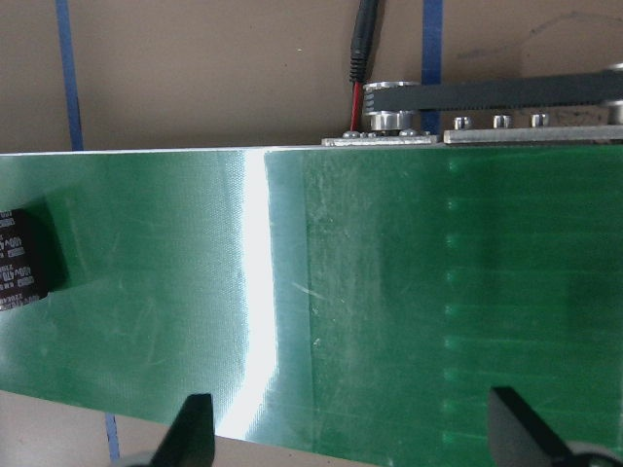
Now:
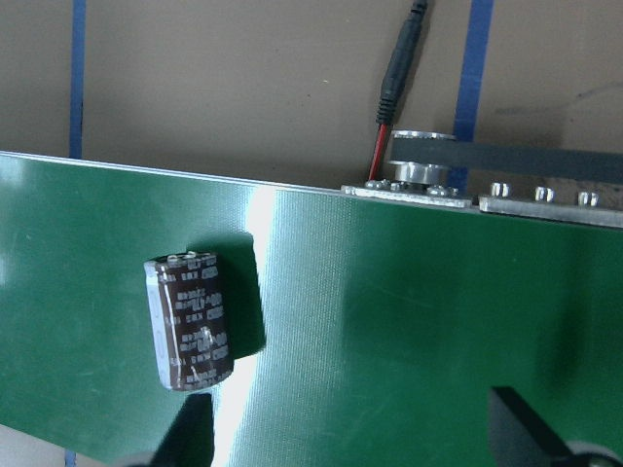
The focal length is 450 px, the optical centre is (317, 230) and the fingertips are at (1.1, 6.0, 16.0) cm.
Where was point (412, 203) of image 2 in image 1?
[385, 146]
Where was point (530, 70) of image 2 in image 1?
[484, 14]
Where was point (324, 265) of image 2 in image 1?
[314, 217]
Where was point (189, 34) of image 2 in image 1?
[167, 22]
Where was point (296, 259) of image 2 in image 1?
[287, 214]
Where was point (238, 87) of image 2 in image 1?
[219, 66]
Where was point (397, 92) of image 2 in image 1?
[366, 51]
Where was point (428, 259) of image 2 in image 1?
[406, 195]
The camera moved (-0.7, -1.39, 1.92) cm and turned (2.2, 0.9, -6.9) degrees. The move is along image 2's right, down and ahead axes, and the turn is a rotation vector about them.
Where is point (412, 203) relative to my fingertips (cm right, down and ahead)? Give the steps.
Match in image 1: (385, 146)
Lens distortion: small
With the camera's turn undone = (385, 146) rotated by (-2.2, -0.9, 6.9) degrees = (386, 172)
Parallax in y = 172 - 203 = -31 px
Pixels from centre = 172 - 230 = -58 px
Depth = (focal length * move down - pixels from centre * move ahead) / parallax = (450 * (-1.39) - (-58) * 1.92) / (-31) = (-625.5 - (-111.36)) / (-31) = -514.14 / (-31) = 16.6 cm
Right of the camera = (x - centre x) * depth / focal length = (412 - 317) * 16.6 / 450 = 3.5 cm
Down from the camera = (y - centre y) * depth / focal length = (203 - 230) * 16.6 / 450 = -1.0 cm
Offset = (right, down, depth) - fingertips = (3.5, -1.0, 16.6) - (1.1, 6.0, 16.0) = (2.4, -7.0, 0.6) cm
Would closing now pinch that exact spot? no
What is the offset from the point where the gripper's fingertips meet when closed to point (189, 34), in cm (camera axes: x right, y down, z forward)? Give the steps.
Match in image 1: (167, 22)
Lens distortion: small
With the camera's turn undone = (167, 22) rotated by (-2.2, -0.9, 6.9) degrees = (187, 25)
Parallax in y = 25 - 34 = -9 px, too small to triangulate
Depth ~ 26.4 cm
Right of the camera = (x - centre x) * depth / focal length = (189 - 317) * 26.4 / 450 = -7.5 cm
Down from the camera = (y - centre y) * depth / focal length = (34 - 230) * 26.4 / 450 = -11.5 cm
Offset = (right, down, depth) - fingertips = (-7.5, -11.5, 26.4) - (1.1, 6.0, 16.0) = (-8.6, -17.5, 10.4) cm
Would closing now pinch that exact spot? no
